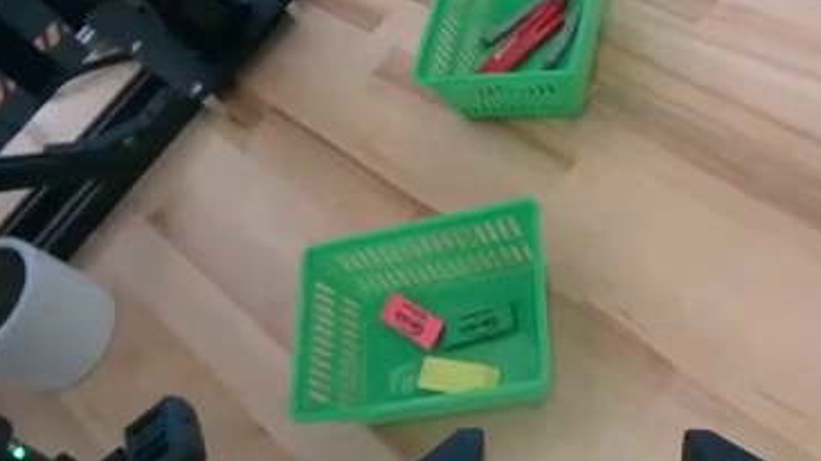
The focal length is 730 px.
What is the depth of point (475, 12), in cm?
53.7
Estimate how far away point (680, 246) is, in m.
0.43
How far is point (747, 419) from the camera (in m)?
0.39
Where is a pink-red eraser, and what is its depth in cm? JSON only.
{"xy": [406, 315], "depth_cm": 46.8}
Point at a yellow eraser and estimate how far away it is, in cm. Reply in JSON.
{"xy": [441, 372], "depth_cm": 44.4}
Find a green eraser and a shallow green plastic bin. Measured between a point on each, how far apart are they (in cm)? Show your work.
Green eraser: pixel (480, 324), depth ≈ 45.3 cm
Shallow green plastic bin: pixel (462, 259), depth ≈ 45.3 cm
Difference across the image ≈ 4.2 cm
Depth difference = 45.3 − 45.3 = 0.0 cm
Straight-line distance = √(difference across the image² + depth difference²) = √(4.2² + 0.0²) = 4.2 cm
